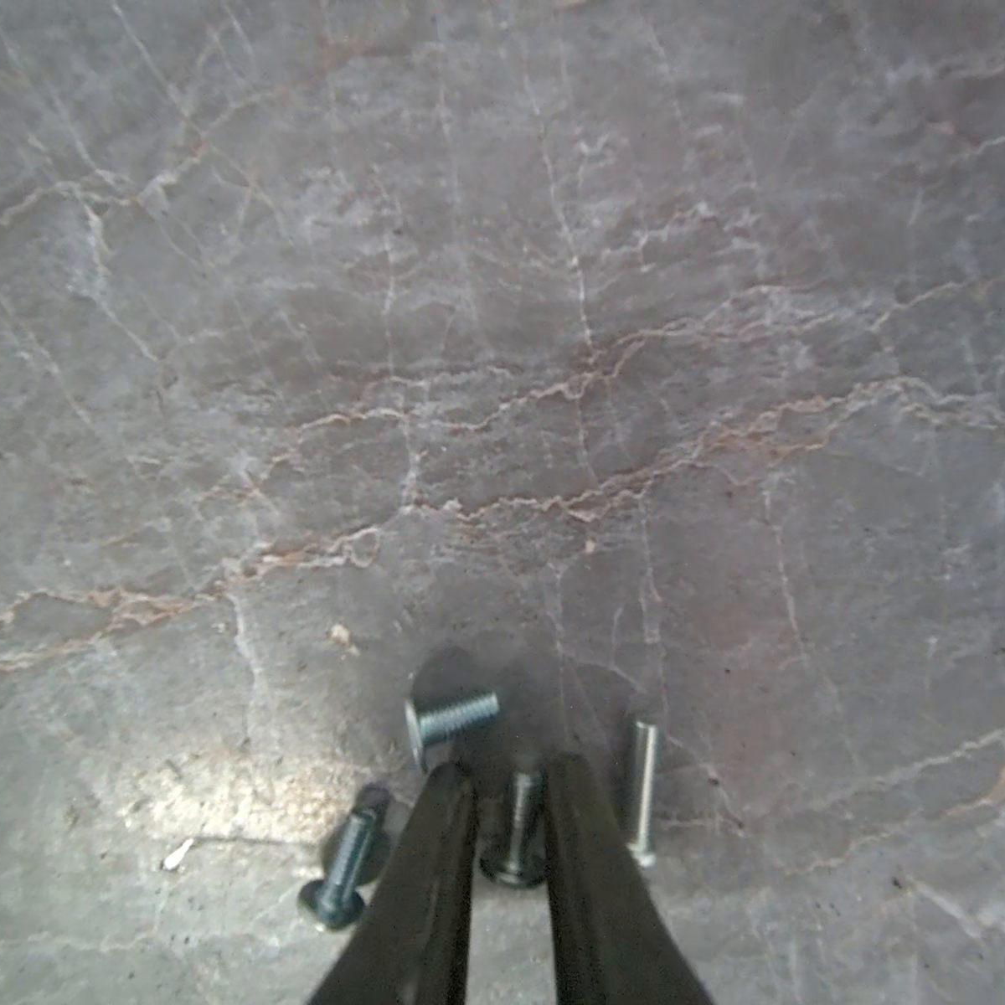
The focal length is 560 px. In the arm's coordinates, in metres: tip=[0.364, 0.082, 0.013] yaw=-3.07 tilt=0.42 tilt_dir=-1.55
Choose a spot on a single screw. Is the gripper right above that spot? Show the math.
Single screw: at (515, 827)
Where the gripper would land: (514, 791)
Gap right in the picture ≈ -0.001 m
Gap up in the picture ≈ 0.006 m (as if seen from straight overhead; perspective puts the point's pixel below the landing spot)
Picture right, in the arm's axes = (cos(yaw), sin(yaw)) = (cos(-3.07), sin(-3.07)) = (-0.997, -0.072)
Picture up, in the arm's axes = (-sin(yaw), cos(yaw)) = (0.072, -0.997)
Move = gap right × picture right + gap up × picture up = -0.001 × (-0.997, -0.072) + 0.006 × (0.072, -0.997) = (0.001, -0.006) m
New position = tip + move = (0.364, 0.082) + (0.001, -0.006) = (0.365, 0.076) m
Length of the move = √(0.001² + (-0.006)²) = 0.006 m
Lined up (within 0.02 m)? 0.006 < 0.02, so yes
